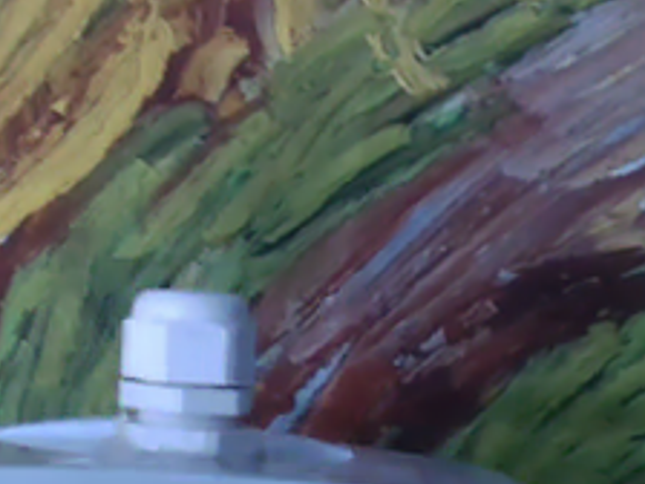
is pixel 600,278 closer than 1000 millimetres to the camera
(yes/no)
Yes.
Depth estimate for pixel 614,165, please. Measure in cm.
Approx. 44.4 centimetres.
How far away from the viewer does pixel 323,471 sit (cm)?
Approx. 25.5 centimetres.
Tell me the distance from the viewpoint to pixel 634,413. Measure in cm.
Approx. 44.3 centimetres.
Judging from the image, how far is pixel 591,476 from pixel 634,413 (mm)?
Approx. 25 millimetres.
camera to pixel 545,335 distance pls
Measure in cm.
Approx. 44.0 centimetres.
